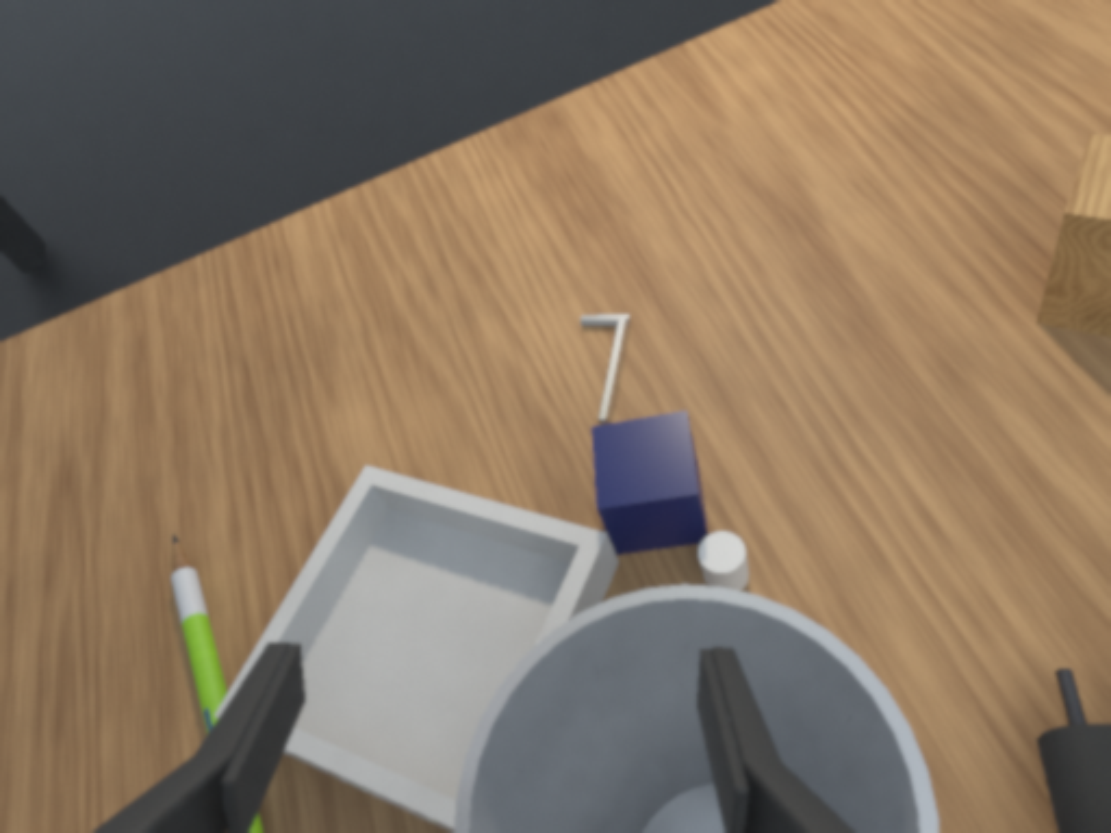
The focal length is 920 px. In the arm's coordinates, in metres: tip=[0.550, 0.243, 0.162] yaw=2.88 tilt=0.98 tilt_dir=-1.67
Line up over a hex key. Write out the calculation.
Hex key: at (615, 356)
Going straight down, the gripper lands at: (588, 779)
Gap right in the image ≈ 0.004 m
Gap up in the image ≈ 0.168 m
Image right, in the arm's axes = (cos(yaw), sin(yaw)) = (cos(2.88), sin(2.88)) = (-0.966, 0.259)
Image up, in the arm's axes = (-sin(yaw), cos(yaw)) = (-0.259, -0.966)
Move = gap right × image right + gap up × image up = 0.004 × (-0.966, 0.259) + 0.168 × (-0.259, -0.966) = (-0.047, -0.161) m
Goal = tip + move = (0.550, 0.243) + (-0.047, -0.161) = (0.503, 0.082) m
Length of the move = √((-0.047)² + (-0.161)²) = 0.168 m
Lined up before the move (within 0.02 m)? 0.168 ≥ 0.02, so no
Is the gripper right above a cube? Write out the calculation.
Cube: at (649, 484)
Going straight down, the gripper lands at: (588, 779)
Gap right in the image ≈ 0.018 m
Gap up in the image ≈ 0.091 m
Image right, in the arm's axes = (cos(yaw), sin(yaw)) = (cos(2.88), sin(2.88)) = (-0.966, 0.259)
Image up, in the arm's axes = (-sin(yaw), cos(yaw)) = (-0.259, -0.966)
Move = gap right × image right + gap up × image up = 0.018 × (-0.966, 0.259) + 0.091 × (-0.259, -0.966) = (-0.041, -0.083) m
Goal = tip + move = (0.550, 0.243) + (-0.041, -0.083) = (0.509, 0.160) m
Length of the move = √((-0.041)² + (-0.083)²) = 0.093 m
Lined up (within 0.02 m)? 0.093 ≥ 0.02, so no
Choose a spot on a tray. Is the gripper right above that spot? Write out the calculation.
Tray: at (422, 630)
Going straight down, the gripper lands at: (588, 779)
Gap right in the image ≈ -0.066 m
Gap up in the image ≈ 0.063 m
Image right, in the arm's axes = (cos(yaw), sin(yaw)) = (cos(2.88), sin(2.88)) = (-0.966, 0.259)
Image up, in the arm's axes = (-sin(yaw), cos(yaw)) = (-0.259, -0.966)
Move = gap right × image right + gap up × image up = -0.066 × (-0.966, 0.259) + 0.063 × (-0.259, -0.966) = (0.047, -0.078) m
Goal = tip + move = (0.550, 0.243) + (0.047, -0.078) = (0.597, 0.165) m
Length of the move = √(0.047² + (-0.078)²) = 0.091 m
Lined up (within 0.02 m)? 0.091 ≥ 0.02, so no
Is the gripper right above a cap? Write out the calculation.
Cap: at (723, 560)
Going straight down, the gripper lands at: (588, 779)
Gap right in the image ≈ 0.037 m
Gap up in the image ≈ 0.071 m
Image right, in the arm's axes = (cos(yaw), sin(yaw)) = (cos(2.88), sin(2.88)) = (-0.966, 0.259)
Image up, in the arm's axes = (-sin(yaw), cos(yaw)) = (-0.259, -0.966)
Move = gap right × image right + gap up × image up = 0.037 × (-0.966, 0.259) + 0.071 × (-0.259, -0.966) = (-0.054, -0.059) m
Goal = tip + move = (0.550, 0.243) + (-0.054, -0.059) = (0.496, 0.184) m
Length of the move = √((-0.054)² + (-0.059)²) = 0.080 m
Lined up (within 0.02 m)? 0.080 ≥ 0.02, so no
